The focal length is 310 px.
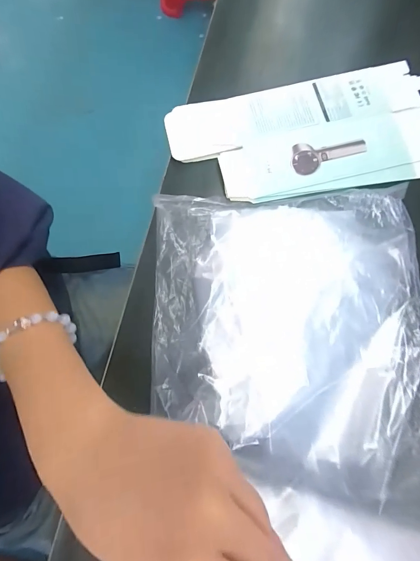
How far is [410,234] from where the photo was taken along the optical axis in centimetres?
30.3

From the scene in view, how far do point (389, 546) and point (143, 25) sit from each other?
1.557 m

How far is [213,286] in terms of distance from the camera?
0.290 metres

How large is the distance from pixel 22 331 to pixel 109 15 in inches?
57.35

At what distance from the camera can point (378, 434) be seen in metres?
0.273

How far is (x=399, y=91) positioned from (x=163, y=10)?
3.749 feet

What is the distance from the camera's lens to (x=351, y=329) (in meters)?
0.296

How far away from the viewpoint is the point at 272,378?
28.5 cm

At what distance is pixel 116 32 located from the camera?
1197 mm

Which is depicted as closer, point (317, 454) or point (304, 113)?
point (317, 454)

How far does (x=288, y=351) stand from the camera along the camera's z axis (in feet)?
0.948

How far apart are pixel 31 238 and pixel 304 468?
1.006 ft

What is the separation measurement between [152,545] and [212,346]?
0.168 m

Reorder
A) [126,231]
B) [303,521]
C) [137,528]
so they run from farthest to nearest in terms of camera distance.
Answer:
1. [126,231]
2. [303,521]
3. [137,528]

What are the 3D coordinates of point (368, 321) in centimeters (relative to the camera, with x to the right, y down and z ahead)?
(14.6, 3.6, 29.7)

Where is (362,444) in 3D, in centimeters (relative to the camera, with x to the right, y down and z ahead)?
(12.4, 13.2, 27.2)

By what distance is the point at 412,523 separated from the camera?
0.242 m

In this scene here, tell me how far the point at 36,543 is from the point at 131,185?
1452 millimetres

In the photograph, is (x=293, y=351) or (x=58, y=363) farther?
(x=293, y=351)

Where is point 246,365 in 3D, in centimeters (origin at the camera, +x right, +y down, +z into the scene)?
(3.2, 7.5, 28.7)

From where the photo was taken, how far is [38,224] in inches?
11.58

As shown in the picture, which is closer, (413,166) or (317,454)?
(317,454)

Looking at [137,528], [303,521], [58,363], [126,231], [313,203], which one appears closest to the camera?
[137,528]
